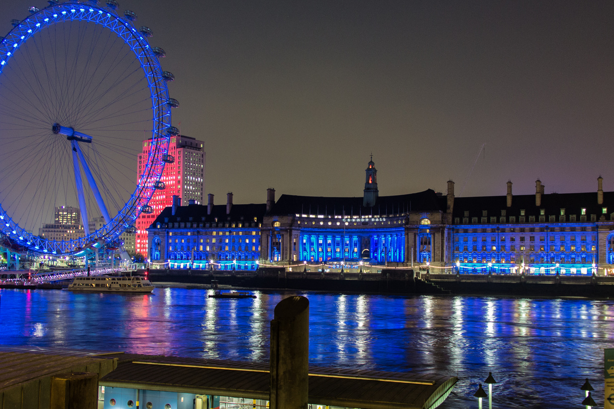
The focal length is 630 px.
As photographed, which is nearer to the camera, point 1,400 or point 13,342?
point 1,400

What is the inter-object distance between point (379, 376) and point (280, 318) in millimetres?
6725

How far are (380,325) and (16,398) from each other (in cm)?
5657

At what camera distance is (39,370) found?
12.6 meters

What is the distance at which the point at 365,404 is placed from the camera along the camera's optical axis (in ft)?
56.1

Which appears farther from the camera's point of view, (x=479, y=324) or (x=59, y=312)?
(x=59, y=312)

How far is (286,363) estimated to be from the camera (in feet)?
49.8

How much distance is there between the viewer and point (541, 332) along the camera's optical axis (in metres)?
58.5

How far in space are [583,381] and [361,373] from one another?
67.2 feet

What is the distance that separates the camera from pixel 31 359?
14045 millimetres

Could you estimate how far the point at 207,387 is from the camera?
18.5 m

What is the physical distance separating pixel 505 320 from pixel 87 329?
44.7 metres

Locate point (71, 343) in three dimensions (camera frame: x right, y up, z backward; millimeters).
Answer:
(-18893, -11200, -50484)

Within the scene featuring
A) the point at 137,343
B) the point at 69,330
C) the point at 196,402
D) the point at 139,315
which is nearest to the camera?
the point at 196,402

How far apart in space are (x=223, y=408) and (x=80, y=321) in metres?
53.4

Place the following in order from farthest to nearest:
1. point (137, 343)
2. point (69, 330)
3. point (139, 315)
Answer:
point (139, 315) → point (69, 330) → point (137, 343)

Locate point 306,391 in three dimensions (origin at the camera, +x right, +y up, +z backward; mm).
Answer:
(-17, -4625, -15381)

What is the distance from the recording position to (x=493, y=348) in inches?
1922

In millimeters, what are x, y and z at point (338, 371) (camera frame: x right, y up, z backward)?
(1108, -5846, -21756)

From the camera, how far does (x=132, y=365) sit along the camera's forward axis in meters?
21.0

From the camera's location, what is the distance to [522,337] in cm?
5545

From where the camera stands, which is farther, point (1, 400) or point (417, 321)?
point (417, 321)

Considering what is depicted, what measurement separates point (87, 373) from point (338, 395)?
8044 mm
